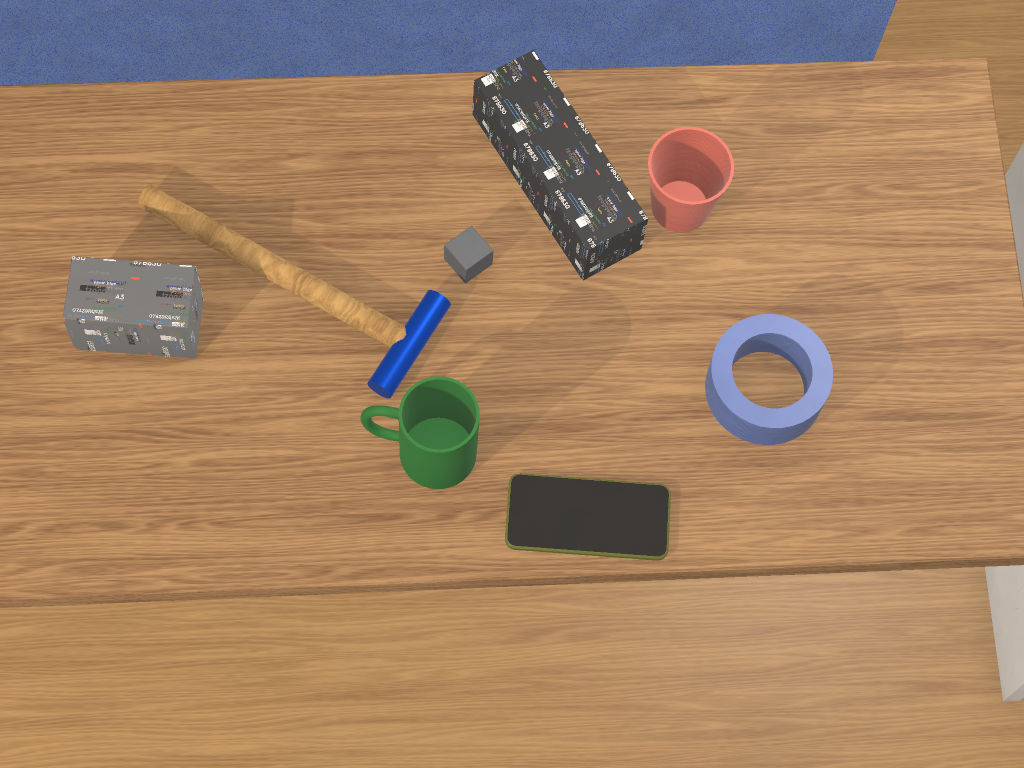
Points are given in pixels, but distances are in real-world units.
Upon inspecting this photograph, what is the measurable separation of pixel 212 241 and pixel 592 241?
0.366 metres

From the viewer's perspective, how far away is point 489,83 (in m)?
2.093

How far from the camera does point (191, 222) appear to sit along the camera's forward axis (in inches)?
81.85

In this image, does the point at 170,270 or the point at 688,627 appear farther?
the point at 688,627

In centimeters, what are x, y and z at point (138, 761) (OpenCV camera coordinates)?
(-43.5, 44.0, 251.6)

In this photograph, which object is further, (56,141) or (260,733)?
(260,733)

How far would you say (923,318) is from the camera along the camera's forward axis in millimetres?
2101

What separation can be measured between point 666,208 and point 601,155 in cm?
8.0

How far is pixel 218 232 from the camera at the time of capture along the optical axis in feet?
6.809

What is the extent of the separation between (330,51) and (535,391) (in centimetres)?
77.7

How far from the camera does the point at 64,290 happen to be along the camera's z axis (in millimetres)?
2075

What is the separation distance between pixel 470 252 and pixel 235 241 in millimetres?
226

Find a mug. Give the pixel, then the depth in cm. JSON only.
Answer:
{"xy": [433, 426], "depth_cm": 203.7}

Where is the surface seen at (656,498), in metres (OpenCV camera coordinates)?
(0.135, 0.107, 2.016)

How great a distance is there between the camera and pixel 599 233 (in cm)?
204.1

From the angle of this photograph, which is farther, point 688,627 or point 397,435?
point 688,627

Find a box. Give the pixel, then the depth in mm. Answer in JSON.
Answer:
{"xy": [558, 165], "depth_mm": 2064}

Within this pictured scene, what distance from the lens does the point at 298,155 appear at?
2.136 meters

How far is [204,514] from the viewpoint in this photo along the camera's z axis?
2001 mm
